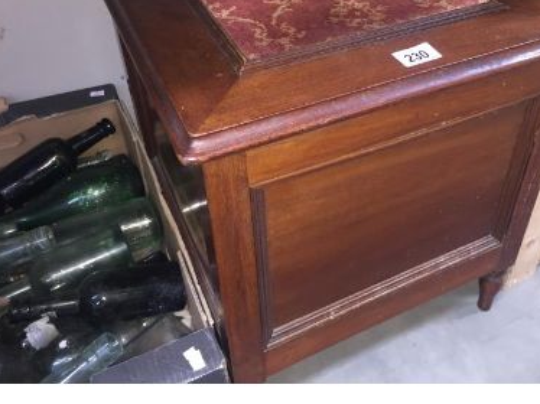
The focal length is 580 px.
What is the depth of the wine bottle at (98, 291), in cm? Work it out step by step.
Endpoints: (7, 315), (184, 284)
Real size ~ 27.3 cm
Apparent size = sqrt((184 - 7)**2 + (315 - 284)**2) = 180 px
Distance = focal length * real size / apparent size = 580 * 27.3 / 180 = 88.0 cm
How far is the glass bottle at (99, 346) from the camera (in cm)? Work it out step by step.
Endpoints: (50, 383), (159, 316)
Real size ~ 18.1 cm
Apparent size = sqrt((159 - 50)**2 + (383 - 316)**2) = 128 px
Distance = focal length * real size / apparent size = 580 * 18.1 / 128 = 82.0 cm
